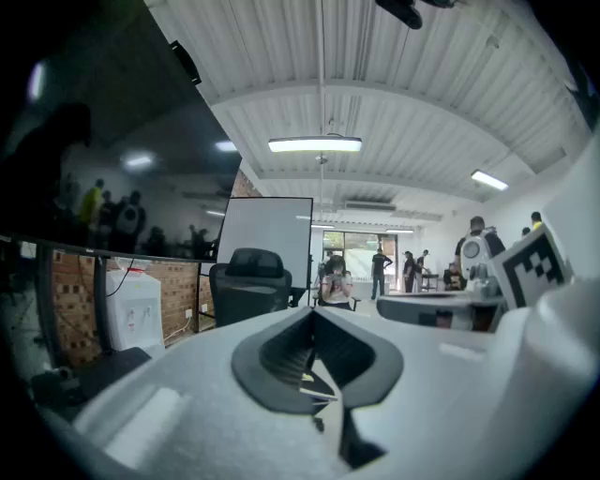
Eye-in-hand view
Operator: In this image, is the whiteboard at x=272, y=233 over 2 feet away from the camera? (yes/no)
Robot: Yes.
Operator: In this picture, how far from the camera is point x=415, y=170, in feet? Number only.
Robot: 6.4
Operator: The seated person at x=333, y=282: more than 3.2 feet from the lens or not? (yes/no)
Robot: Yes.
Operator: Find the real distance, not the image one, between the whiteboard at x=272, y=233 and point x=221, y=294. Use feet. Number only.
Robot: 2.3
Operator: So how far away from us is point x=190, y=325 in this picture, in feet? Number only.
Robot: 3.6
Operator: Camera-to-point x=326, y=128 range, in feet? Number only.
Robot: 5.1
